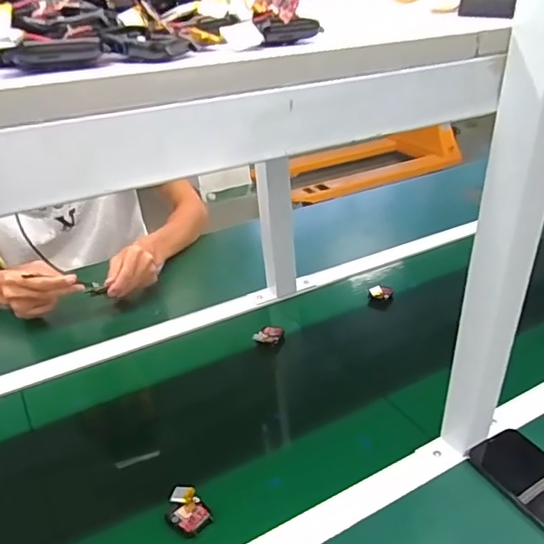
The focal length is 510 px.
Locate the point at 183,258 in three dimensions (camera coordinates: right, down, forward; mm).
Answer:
(-169, -16, 1054)

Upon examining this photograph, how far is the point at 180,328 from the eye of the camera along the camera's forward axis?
858mm

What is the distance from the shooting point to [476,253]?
0.459m

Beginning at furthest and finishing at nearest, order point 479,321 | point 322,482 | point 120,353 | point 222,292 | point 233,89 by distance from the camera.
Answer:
1. point 222,292
2. point 120,353
3. point 322,482
4. point 479,321
5. point 233,89

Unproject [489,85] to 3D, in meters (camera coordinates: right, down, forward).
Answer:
(0.164, -0.134, 0.404)

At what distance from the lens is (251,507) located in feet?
1.690

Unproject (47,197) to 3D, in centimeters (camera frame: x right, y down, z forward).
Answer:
(-11.8, -3.6, 30.0)

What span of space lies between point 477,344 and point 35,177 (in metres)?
0.392

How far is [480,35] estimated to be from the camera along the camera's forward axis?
381mm

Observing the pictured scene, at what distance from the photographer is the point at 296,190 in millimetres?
2788

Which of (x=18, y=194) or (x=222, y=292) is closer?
(x=18, y=194)

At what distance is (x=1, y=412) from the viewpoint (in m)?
0.676

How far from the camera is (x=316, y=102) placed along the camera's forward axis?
1.112 feet

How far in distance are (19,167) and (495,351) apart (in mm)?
416

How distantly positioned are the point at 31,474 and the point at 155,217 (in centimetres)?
69.0

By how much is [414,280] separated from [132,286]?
460 millimetres

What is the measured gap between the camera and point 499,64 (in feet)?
1.301

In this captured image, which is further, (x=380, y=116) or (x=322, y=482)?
(x=322, y=482)

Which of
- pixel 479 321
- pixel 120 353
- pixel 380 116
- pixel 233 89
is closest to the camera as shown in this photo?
pixel 233 89

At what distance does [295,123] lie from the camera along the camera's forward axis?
34.0cm

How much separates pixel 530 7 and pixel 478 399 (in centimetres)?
33.9

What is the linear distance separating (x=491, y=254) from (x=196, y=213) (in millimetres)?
744
